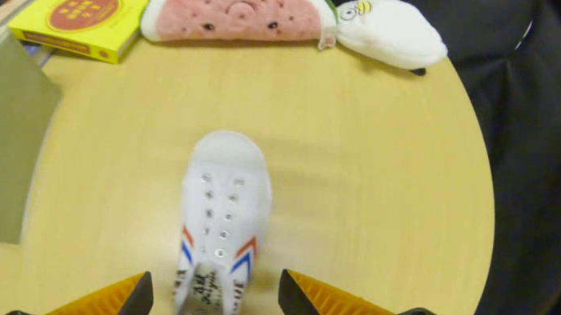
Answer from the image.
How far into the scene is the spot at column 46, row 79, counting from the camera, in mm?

221 millimeters, roughly.

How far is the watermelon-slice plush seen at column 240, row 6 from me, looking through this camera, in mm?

Approximately 287 millimeters.

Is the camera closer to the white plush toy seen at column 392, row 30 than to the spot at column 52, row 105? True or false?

false

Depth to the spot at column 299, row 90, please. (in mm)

Maybe 342 millimeters.

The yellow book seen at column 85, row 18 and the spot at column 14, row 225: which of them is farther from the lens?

The more distant is the yellow book seen at column 85, row 18.

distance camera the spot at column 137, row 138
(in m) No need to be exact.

0.27 meters, roughly.

